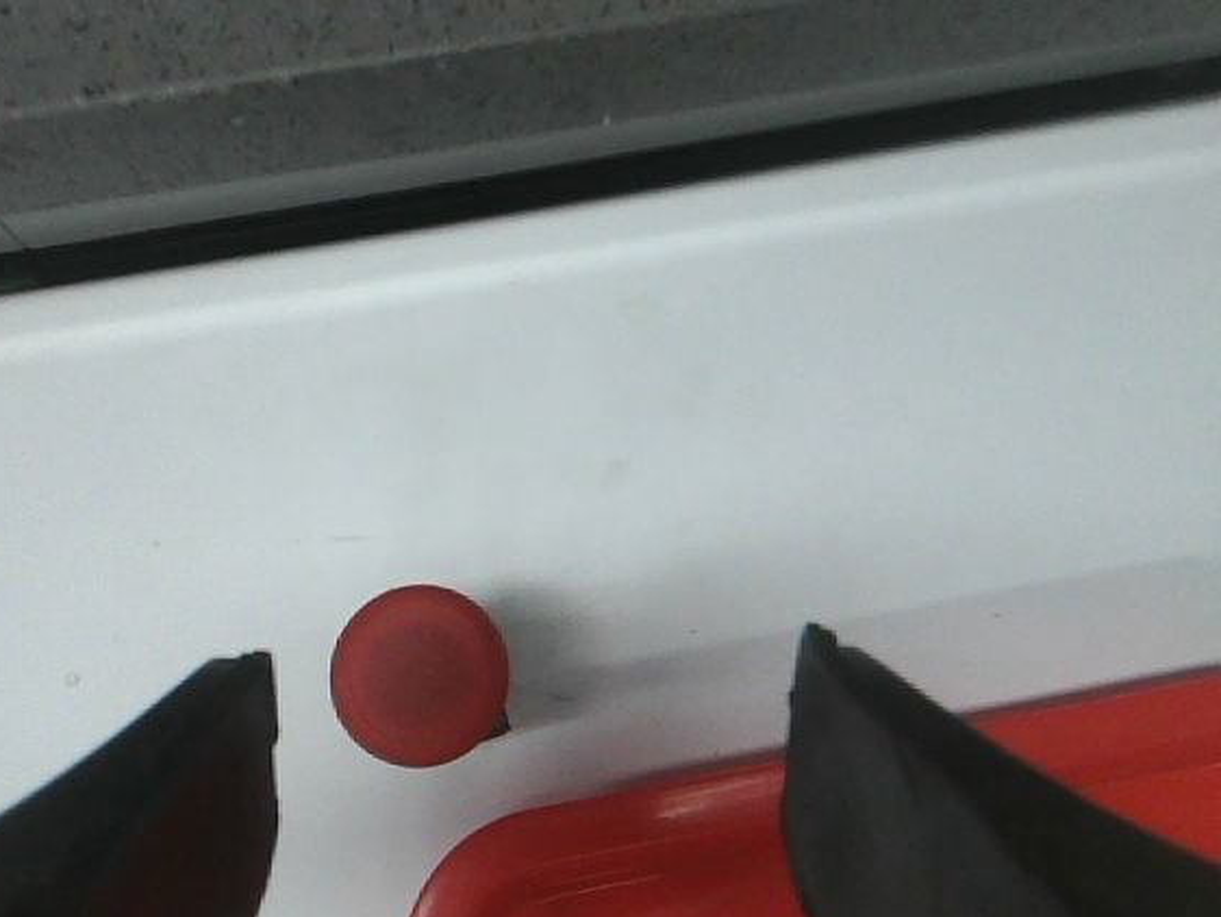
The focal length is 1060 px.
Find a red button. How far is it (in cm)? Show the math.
Pixel: (422, 672)
Opposite edges: (419, 585), (419, 765)
Size in pixels = 765 − 585 = 180 px
Real size ≈ 3.7 cm
Depth = focal length × real size ÷ size in pixels = 1060 × 3.7 ÷ 180 = 21.8 cm
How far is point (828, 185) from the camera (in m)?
0.335
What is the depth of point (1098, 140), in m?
0.339
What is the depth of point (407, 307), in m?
0.325
